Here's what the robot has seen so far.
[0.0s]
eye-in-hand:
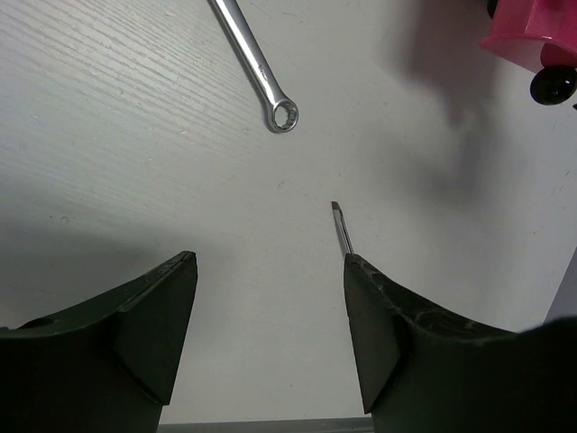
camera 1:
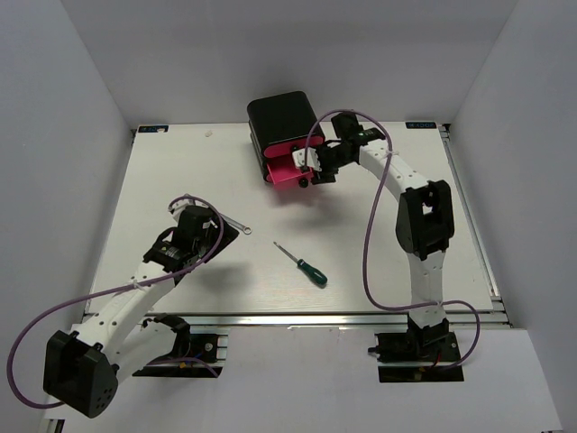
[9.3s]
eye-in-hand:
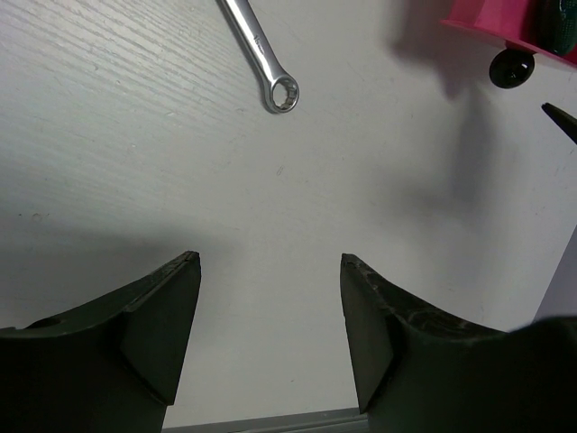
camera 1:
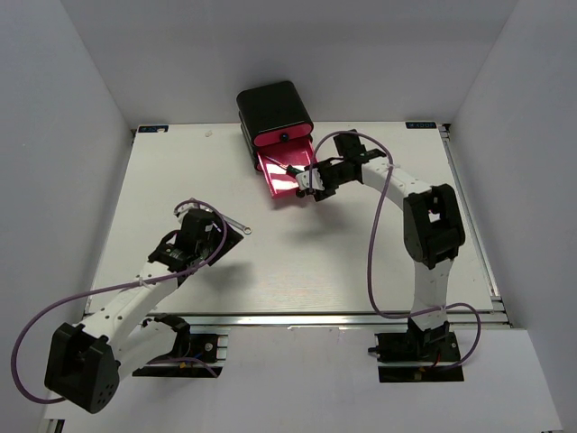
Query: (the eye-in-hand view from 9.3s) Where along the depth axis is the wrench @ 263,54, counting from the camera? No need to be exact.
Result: Looks like 208mm.
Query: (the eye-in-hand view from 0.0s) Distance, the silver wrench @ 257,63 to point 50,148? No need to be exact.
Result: ~132mm
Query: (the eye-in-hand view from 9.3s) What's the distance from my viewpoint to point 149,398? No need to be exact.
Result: About 95mm from the camera.
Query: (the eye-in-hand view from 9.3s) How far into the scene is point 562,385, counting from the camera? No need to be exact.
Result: Somewhere near 35mm.
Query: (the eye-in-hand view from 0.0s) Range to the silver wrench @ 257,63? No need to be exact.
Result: I'd estimate 229mm.
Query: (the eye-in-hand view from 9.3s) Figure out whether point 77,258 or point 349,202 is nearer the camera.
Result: That would be point 77,258.
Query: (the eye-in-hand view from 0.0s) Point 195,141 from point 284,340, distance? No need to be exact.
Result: ~186mm
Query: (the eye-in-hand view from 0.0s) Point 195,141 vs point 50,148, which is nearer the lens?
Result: Point 50,148 is nearer.
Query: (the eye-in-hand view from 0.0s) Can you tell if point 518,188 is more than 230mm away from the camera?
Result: Yes
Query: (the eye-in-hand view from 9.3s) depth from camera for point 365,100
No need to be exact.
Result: I'd say 270mm.
